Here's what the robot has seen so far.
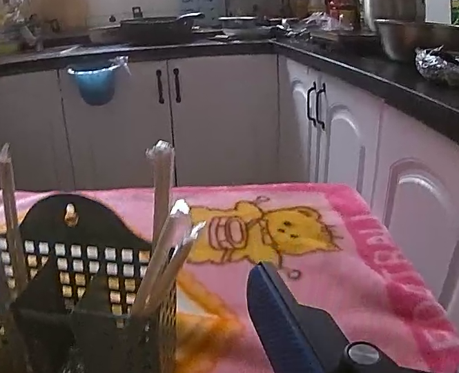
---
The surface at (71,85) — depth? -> Approximately 145.5 cm.
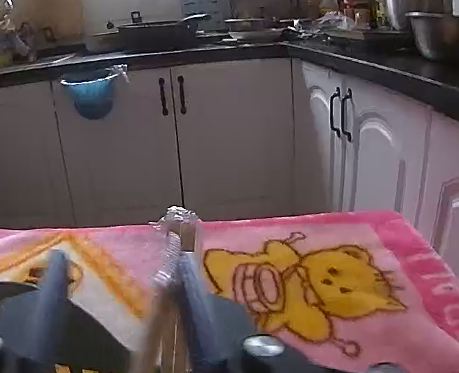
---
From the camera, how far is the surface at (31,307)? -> Approximately 8.8 cm.
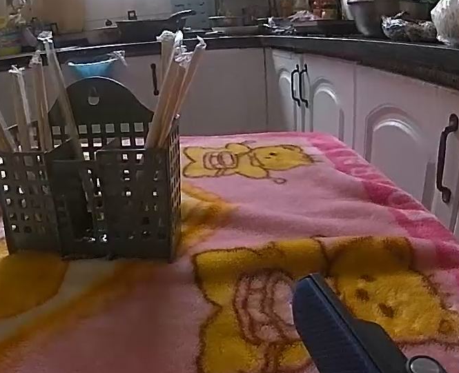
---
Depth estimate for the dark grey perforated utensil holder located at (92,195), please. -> Approximately 36.2 cm.
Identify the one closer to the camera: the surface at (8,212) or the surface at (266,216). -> The surface at (8,212).
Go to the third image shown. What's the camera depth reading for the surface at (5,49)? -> Approximately 185.1 cm.
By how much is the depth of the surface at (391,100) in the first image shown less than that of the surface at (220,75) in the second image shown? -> 66.3 cm.
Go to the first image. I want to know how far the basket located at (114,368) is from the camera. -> Approximately 29.0 cm.
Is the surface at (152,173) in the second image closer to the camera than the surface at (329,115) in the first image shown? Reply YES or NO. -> NO.
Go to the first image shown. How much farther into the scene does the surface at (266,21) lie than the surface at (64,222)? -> Approximately 137.1 cm.
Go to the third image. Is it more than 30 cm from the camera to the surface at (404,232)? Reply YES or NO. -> YES.
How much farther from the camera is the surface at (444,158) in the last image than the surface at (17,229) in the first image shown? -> 22.7 cm.
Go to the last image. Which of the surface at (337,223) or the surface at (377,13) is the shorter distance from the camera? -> The surface at (337,223).
